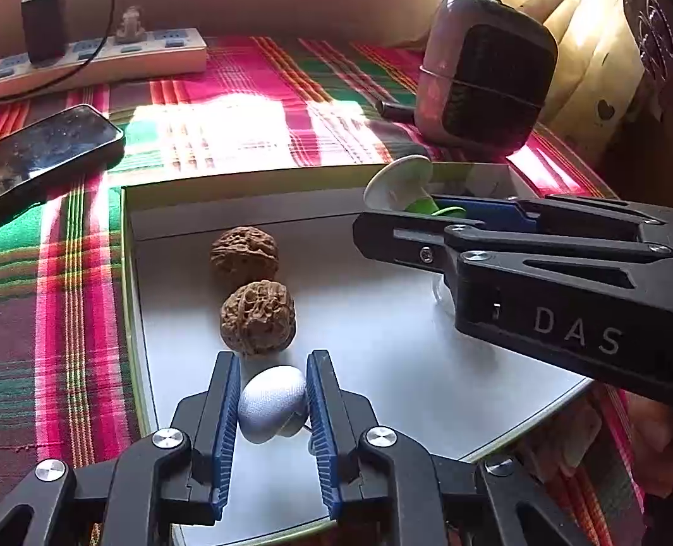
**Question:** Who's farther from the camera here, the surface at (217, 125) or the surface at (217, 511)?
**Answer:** surface at (217, 125)

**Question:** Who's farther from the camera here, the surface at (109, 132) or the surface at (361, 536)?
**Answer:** surface at (109, 132)

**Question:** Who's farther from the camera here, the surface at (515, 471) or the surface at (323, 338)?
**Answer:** surface at (323, 338)

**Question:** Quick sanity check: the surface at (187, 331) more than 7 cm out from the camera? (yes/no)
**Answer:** yes

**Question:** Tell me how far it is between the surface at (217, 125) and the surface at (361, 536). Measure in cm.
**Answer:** 26.1

